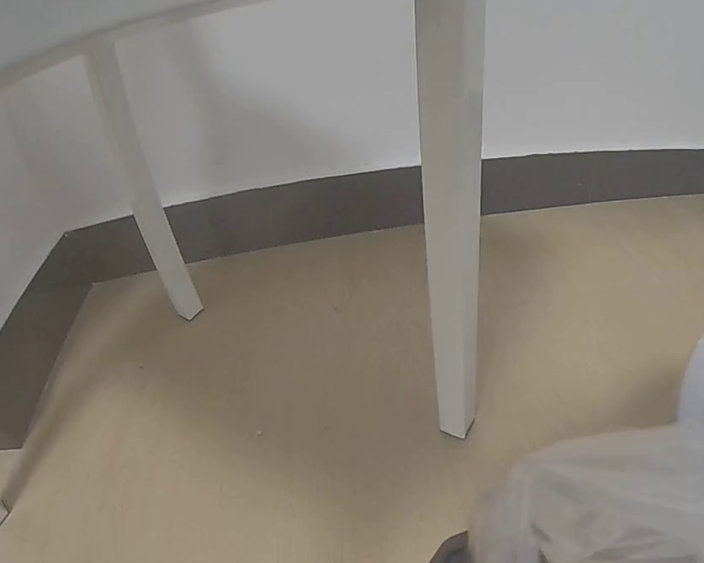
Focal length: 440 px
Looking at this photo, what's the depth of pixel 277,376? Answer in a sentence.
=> The range from the camera to pixel 277,376 is 469 mm.
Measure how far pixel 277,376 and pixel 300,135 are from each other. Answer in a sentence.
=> The distance of pixel 277,376 from pixel 300,135 is about 302 mm.
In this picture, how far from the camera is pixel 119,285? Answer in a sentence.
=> The z-distance from the camera to pixel 119,285 is 656 mm.
